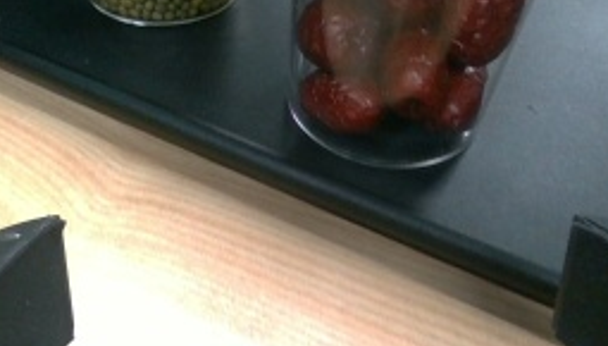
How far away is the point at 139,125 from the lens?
0.160 m

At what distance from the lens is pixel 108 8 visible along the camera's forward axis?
19.6 centimetres

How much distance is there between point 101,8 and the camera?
0.199 metres

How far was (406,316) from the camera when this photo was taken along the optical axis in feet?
0.431

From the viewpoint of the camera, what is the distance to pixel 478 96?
148mm

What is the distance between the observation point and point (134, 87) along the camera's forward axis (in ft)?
0.554

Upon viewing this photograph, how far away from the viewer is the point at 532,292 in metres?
0.130

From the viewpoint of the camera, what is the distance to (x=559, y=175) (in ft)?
0.516

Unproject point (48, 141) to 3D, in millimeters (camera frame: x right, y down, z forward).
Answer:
(-83, -10, 164)

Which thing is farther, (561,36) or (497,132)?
(561,36)

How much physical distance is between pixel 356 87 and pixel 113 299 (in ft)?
0.280

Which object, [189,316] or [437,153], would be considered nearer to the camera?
[189,316]

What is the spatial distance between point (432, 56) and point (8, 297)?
110 millimetres

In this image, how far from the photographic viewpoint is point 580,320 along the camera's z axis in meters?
0.089

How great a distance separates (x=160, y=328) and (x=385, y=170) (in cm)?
7.6

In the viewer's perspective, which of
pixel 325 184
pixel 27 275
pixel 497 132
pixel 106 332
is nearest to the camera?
pixel 27 275

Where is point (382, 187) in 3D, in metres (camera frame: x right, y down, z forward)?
(0.022, 0.004, 0.149)

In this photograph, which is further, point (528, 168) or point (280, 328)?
point (528, 168)

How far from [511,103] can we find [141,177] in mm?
123

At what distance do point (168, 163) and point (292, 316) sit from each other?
0.213 feet

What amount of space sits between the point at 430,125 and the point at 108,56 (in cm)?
11.2

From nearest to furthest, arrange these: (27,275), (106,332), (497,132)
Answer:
1. (27,275)
2. (106,332)
3. (497,132)

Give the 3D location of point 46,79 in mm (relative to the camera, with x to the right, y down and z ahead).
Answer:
(-85, -31, 168)
